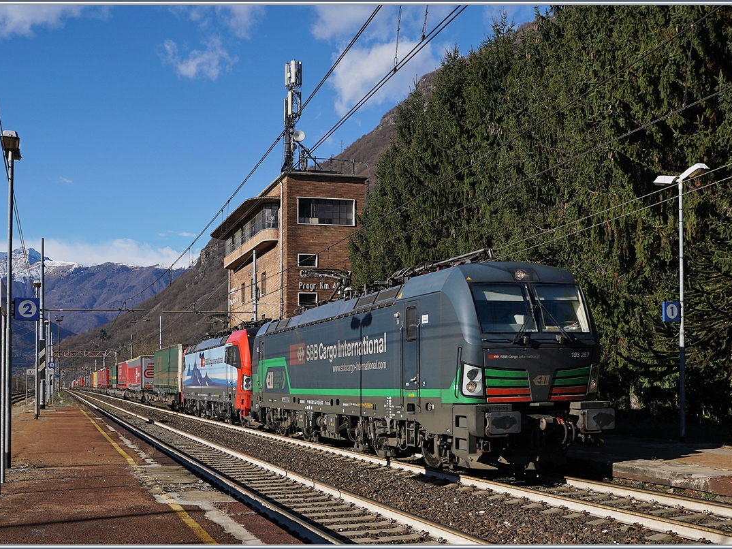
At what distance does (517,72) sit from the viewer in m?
26.2

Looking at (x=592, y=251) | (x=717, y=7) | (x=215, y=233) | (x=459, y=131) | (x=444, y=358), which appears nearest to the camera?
(x=444, y=358)

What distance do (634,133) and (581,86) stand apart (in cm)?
218

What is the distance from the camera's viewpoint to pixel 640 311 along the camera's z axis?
1892 cm

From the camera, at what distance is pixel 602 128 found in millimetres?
18905

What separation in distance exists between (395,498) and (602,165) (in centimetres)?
1165

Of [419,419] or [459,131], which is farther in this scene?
[459,131]

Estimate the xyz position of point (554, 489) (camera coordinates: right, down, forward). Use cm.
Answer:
(300, 342, 1184)

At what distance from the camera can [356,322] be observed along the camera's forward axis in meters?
17.1

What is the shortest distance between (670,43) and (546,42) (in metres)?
7.98

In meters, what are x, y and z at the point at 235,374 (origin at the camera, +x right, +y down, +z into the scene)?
(-5.13, 3.93, 29.01)

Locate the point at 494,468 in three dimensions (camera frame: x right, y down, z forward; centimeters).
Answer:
(215, 327, 1247)

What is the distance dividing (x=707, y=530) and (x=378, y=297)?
8.96 metres

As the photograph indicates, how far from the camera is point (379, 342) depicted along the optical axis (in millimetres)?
15681

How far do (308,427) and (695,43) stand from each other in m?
13.8

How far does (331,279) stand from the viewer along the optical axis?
48745 millimetres

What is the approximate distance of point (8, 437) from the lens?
1526 centimetres

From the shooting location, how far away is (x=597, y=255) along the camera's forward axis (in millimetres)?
19484

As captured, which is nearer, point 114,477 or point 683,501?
point 683,501

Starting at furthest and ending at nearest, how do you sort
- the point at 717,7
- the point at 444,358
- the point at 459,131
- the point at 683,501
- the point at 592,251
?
1. the point at 459,131
2. the point at 592,251
3. the point at 717,7
4. the point at 444,358
5. the point at 683,501

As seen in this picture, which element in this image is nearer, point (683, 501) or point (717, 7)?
point (683, 501)

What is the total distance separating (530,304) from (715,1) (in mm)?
6625

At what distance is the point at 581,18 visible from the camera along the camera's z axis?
21.1m
